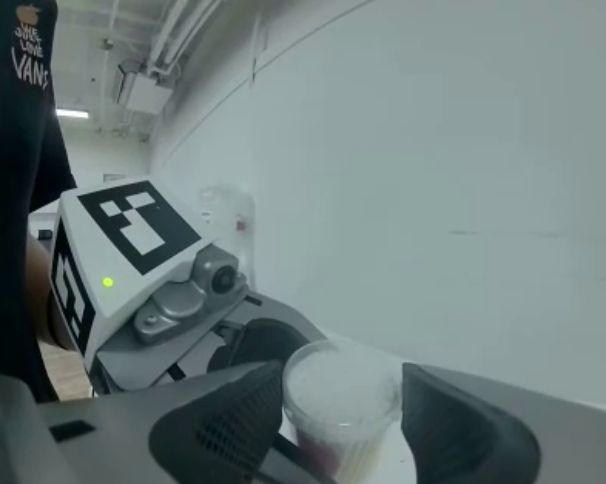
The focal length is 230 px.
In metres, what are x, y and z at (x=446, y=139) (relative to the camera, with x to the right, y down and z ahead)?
(0.429, -0.324, 0.594)

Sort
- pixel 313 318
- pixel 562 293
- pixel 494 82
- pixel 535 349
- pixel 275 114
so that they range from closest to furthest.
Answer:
pixel 562 293 → pixel 535 349 → pixel 494 82 → pixel 313 318 → pixel 275 114

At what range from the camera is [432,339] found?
2.111 ft

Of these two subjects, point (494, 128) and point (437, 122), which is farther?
point (437, 122)

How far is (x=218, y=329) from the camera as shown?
144 mm

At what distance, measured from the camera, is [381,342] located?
30.91 inches

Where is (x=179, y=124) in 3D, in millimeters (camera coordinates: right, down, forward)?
(-1530, -1408, 2583)

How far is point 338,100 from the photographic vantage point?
89.9 centimetres

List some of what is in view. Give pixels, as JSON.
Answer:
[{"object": "lid", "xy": [341, 396]}]

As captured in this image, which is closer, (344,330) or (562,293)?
(562,293)

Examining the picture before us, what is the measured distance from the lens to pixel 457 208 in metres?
0.584

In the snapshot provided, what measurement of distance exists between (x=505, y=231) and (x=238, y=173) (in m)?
1.481

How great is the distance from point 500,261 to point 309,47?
1323 millimetres

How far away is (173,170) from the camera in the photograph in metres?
2.754

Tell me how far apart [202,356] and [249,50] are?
6.786 ft

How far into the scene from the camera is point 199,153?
206.5cm

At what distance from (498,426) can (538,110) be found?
0.789m

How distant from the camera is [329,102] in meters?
0.939
